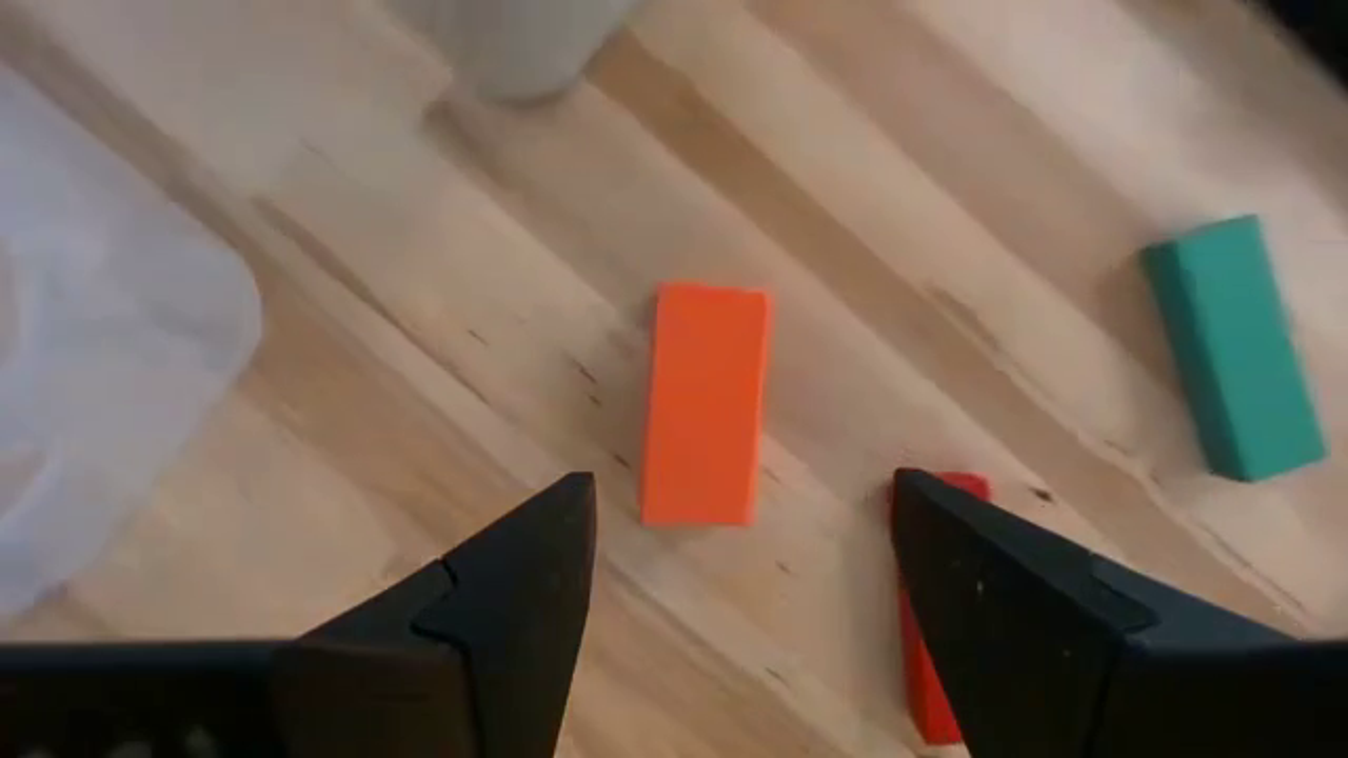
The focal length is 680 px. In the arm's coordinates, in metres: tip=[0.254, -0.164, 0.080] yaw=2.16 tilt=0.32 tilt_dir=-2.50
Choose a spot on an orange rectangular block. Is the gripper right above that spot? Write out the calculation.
Orange rectangular block: at (706, 401)
Going straight down, the gripper lands at: (733, 442)
Offset right in the image ≈ -0.006 m
Offset up in the image ≈ 0.011 m
Image right, in the arm's axes = (cos(yaw), sin(yaw)) = (cos(2.16), sin(2.16)) = (-0.556, 0.831)
Image up, in the arm's axes = (-sin(yaw), cos(yaw)) = (-0.831, -0.556)
Move = offset right * image right + offset up * image up = -0.006 * (-0.556, 0.831) + 0.011 * (-0.831, -0.556) = (-0.006, -0.011) m
Goal = tip + move = (0.254, -0.164) + (-0.006, -0.011) = (0.248, -0.175) m
Distance to move = sqrt((-0.006)^2 + (-0.011)^2) = 0.013 m
Lined up (within 0.02 m)? 0.013 < 0.02, so yes
